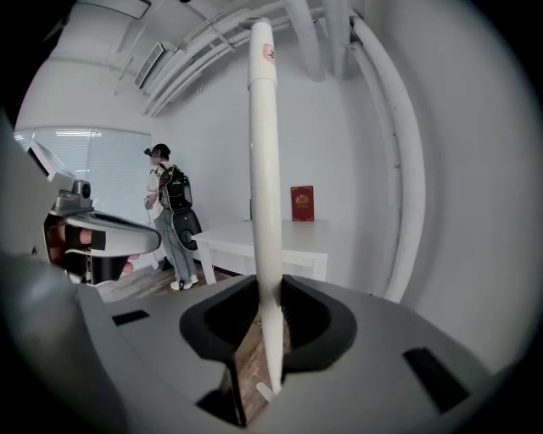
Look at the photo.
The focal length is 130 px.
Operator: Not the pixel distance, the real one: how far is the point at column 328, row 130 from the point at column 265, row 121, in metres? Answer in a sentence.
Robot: The distance from the point at column 328, row 130 to the point at column 265, row 121 is 1.061 meters.
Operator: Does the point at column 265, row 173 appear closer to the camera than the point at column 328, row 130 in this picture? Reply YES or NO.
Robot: YES
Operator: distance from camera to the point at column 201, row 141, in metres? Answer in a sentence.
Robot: The range from the camera to the point at column 201, row 141 is 1.408 meters.
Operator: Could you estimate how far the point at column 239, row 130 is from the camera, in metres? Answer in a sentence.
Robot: The depth of the point at column 239, row 130 is 1.159 meters.
